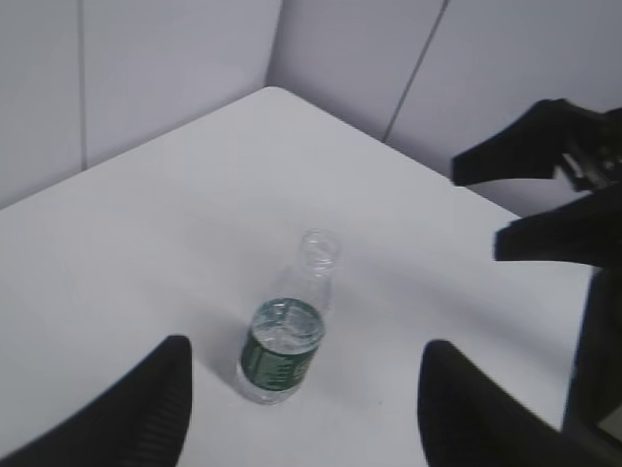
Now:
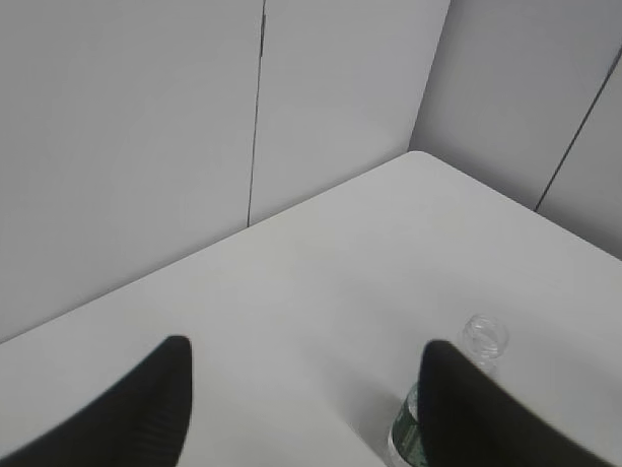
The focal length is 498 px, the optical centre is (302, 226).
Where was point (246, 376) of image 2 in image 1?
[83, 324]
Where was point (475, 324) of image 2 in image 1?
[309, 239]
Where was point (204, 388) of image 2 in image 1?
[32, 342]
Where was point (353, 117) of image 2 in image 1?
[197, 45]
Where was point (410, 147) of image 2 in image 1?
[266, 83]
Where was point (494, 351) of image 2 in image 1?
[327, 262]
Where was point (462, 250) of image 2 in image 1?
[314, 182]
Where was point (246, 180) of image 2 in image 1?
[73, 113]
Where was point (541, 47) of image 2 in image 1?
out of view
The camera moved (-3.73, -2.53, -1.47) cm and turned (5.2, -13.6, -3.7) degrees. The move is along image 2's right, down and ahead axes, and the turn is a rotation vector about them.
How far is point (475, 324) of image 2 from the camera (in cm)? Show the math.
Same point in image 1: (309, 239)
Lens distortion: small
With the camera's turn undone = (309, 239) rotated by (-5.2, 13.6, 3.7) degrees = (428, 290)
Disparity in x = 428 − 475 = -47 px
Pixels from centre = 428 − 302 = 126 px
Depth = (focal length × move right − pixels from centre × move ahead) / disparity = (498 × (-3.73) − 126 × (-1.47)) / (-47) = (-1857.54 − (-185.22)) / (-47) = -1672.32 / (-47) = 35.6 cm
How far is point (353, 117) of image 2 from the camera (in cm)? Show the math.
Same point in image 1: (197, 45)
Lens distortion: small
With the camera's turn undone = (197, 45) rotated by (-5.2, 13.6, 3.7) degrees = (328, 95)
Disparity in x = 328 − 353 = -25 px
Pixels from centre = 328 − 302 = 26 px
Depth = (focal length × move right − pixels from centre × move ahead) / disparity = (498 × (-3.73) − 26 × (-1.47)) / (-25) = (-1857.54 − (-38.22)) / (-25) = -1819.32 / (-25) = 72.8 cm
